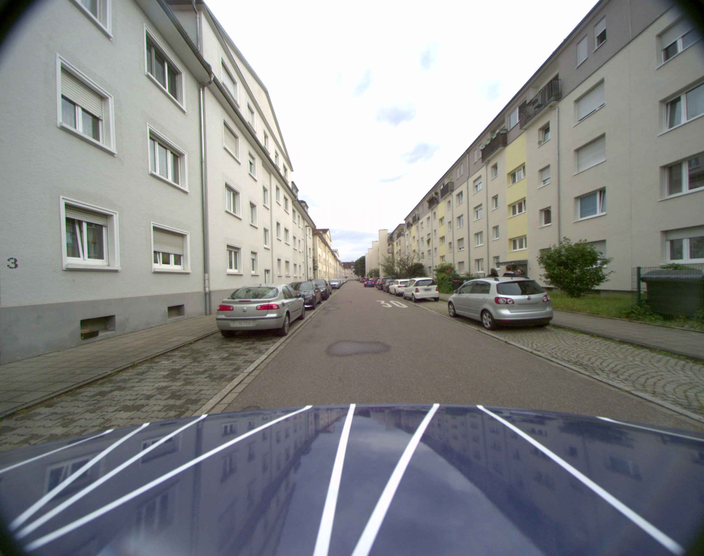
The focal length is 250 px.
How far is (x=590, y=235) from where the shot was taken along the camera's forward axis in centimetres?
1344

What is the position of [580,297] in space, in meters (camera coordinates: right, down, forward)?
(10.27, 0.74, 11.18)

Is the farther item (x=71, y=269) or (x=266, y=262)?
(x=266, y=262)

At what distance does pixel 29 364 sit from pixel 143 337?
2.31 m

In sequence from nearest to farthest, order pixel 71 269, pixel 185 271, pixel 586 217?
1. pixel 71 269
2. pixel 185 271
3. pixel 586 217

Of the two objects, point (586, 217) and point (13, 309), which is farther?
point (586, 217)

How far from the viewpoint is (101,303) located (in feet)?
20.4

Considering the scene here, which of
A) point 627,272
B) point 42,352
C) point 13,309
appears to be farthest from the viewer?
point 627,272

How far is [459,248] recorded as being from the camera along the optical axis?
30.3 metres

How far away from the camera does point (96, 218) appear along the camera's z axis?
6.24m

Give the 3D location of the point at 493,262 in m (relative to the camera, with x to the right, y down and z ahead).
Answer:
(12.90, -1.69, 22.80)

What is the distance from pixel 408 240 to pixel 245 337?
52578 mm

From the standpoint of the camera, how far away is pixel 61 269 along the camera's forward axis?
5.38 metres

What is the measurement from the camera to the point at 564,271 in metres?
10.9

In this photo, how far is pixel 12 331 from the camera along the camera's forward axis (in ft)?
14.8

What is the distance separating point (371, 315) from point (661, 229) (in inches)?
499

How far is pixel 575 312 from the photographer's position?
8.92 metres

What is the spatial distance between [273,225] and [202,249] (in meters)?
9.48

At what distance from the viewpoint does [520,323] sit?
6714mm

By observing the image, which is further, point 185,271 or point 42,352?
point 185,271

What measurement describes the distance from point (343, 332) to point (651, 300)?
8.65 meters

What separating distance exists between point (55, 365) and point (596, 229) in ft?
68.7

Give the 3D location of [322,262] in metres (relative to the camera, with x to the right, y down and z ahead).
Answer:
(-6.65, -4.03, 53.50)
